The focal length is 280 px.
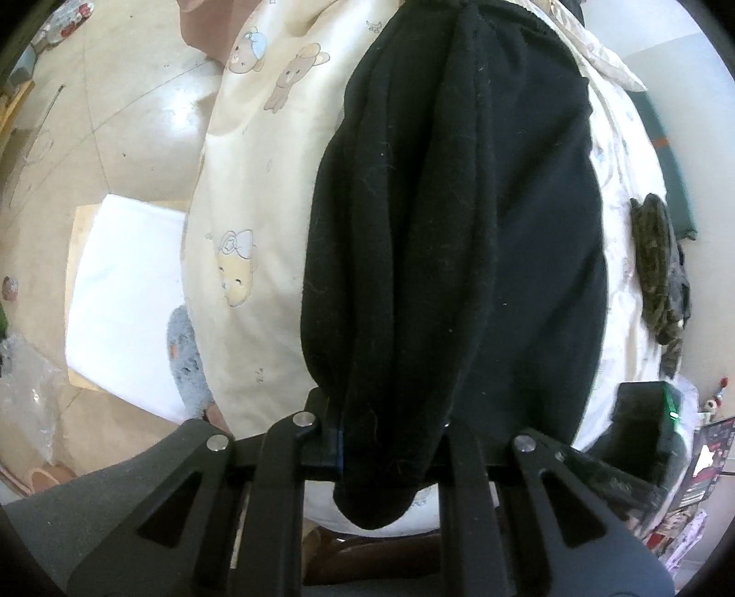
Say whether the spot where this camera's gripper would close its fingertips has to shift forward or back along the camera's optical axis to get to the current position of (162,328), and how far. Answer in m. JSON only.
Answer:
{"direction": "forward", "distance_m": 0.267}

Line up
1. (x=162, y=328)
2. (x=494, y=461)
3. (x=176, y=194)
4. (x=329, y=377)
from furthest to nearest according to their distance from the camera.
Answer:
(x=176, y=194)
(x=162, y=328)
(x=329, y=377)
(x=494, y=461)

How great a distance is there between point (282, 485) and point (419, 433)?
0.139 ft

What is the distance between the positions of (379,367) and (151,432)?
531 mm

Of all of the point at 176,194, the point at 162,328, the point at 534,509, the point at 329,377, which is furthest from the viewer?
the point at 176,194

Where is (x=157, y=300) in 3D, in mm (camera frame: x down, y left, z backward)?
(6, 369, -397)

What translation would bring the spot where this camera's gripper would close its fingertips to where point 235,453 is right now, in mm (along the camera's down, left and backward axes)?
(11, 39, 63)

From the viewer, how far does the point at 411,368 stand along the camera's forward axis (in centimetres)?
8.7

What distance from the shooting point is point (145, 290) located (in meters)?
0.390

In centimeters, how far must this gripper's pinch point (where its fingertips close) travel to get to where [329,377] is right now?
3.3

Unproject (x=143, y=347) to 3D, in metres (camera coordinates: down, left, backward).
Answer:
(0.092, 0.405, -0.385)

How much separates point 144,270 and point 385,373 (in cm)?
51.0

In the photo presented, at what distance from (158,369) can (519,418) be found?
53.3 centimetres

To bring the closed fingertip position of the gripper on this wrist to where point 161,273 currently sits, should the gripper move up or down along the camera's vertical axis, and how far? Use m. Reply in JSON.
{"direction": "up", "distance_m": 0.075}

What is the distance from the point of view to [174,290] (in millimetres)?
407

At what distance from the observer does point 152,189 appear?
49.5 cm

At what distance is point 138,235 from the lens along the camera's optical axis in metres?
0.382

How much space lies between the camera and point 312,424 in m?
0.081

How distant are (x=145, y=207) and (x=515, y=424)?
0.615 meters

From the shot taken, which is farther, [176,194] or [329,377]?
[176,194]

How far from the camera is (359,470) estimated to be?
8.1 cm

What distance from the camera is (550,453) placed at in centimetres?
6.1

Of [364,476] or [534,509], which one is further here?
[364,476]

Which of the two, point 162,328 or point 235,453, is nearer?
point 235,453

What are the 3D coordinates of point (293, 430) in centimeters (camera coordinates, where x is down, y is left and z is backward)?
(4.0, 2.3, -7.7)

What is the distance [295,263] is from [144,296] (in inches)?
16.95

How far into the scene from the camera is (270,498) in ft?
0.166
